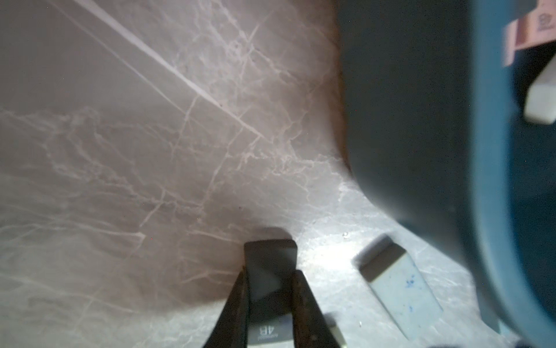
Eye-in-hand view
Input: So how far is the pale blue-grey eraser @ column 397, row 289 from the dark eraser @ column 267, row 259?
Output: 69 mm
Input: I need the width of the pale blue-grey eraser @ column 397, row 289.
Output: 25 mm
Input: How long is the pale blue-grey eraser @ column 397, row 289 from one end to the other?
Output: 45 mm
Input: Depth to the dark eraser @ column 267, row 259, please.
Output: 89 mm
